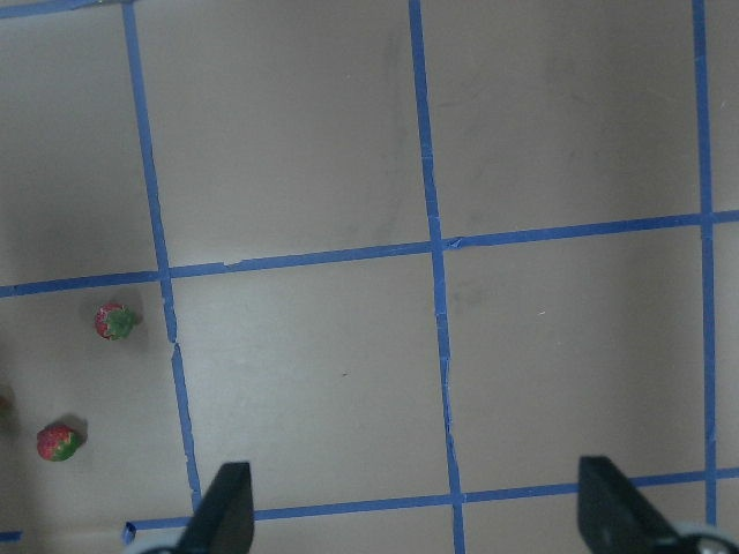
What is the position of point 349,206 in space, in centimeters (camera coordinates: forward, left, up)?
(47.1, 1.9, 6.4)

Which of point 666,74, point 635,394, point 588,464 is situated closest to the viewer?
point 588,464

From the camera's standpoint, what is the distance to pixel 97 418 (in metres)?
0.499

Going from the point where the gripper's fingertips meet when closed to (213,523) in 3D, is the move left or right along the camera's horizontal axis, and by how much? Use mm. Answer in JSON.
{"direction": "left", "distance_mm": 46}

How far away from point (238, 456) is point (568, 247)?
357 mm

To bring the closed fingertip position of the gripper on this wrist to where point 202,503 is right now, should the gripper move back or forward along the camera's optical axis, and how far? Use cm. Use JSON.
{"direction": "back", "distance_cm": 3.8}

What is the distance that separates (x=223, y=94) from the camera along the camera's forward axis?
46.1cm

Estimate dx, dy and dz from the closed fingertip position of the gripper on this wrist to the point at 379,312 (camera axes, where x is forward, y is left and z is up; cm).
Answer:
(32.2, 0.5, 2.8)

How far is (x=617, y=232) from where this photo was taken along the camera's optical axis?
47.0 centimetres

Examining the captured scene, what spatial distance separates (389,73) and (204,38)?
160 millimetres

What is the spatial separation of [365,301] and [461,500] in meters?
0.209

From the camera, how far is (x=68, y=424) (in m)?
0.500

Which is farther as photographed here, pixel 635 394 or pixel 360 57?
pixel 635 394

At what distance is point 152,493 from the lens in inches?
19.95

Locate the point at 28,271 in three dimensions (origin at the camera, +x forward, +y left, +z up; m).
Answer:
(0.483, 0.310, 0.007)

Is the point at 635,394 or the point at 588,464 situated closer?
the point at 588,464

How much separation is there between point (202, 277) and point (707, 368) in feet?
1.519

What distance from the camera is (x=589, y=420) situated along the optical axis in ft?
1.614

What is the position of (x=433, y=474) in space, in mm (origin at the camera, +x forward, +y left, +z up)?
(500, -58, -183)

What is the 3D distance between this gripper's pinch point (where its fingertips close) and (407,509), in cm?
38.1

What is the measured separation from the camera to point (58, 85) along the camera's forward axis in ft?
1.515

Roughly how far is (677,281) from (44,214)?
56.6 centimetres

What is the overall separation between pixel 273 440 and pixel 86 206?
10.63 inches

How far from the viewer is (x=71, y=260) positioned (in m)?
0.481

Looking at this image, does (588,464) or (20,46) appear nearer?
(588,464)

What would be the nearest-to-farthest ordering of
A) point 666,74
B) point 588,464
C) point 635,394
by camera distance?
point 588,464, point 666,74, point 635,394

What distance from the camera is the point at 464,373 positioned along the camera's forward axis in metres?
0.488
